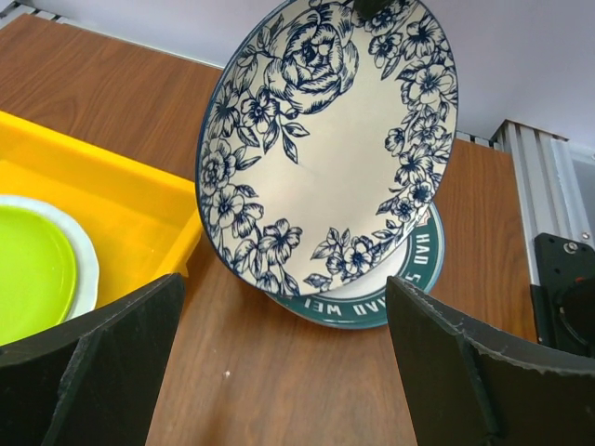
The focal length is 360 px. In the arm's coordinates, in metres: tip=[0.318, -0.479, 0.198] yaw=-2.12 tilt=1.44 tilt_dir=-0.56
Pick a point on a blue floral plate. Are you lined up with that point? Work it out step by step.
Blue floral plate: pixel (325, 144)
Where the gripper would land if lowered straight down: (265, 379)
Gap right in the picture ~ 0.029 m
Gap up in the picture ~ 0.125 m
Picture right, in the arm's axes = (cos(yaw), sin(yaw)) = (cos(-2.12), sin(-2.12)) = (-0.522, -0.853)
Picture up, in the arm's axes = (-sin(yaw), cos(yaw)) = (0.853, -0.522)
Move = gap right * picture right + gap up * picture up = 0.029 * (-0.522, -0.853) + 0.125 * (0.853, -0.522) = (0.091, -0.090) m
Target = tip + move = (0.318, -0.479) + (0.091, -0.090) = (0.409, -0.569) m
Distance to move = sqrt(0.091**2 + (-0.090)**2) = 0.128 m
Lined up (within 0.02 m)? 0.128 >= 0.02, so no
